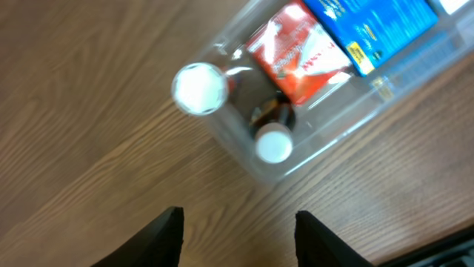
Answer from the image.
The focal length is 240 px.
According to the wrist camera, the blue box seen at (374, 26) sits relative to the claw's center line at 6.4 cm up.
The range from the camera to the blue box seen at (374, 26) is 23.0 cm.
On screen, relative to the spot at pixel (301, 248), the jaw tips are higher.
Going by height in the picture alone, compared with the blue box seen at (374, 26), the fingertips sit lower.
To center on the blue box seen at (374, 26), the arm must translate right.
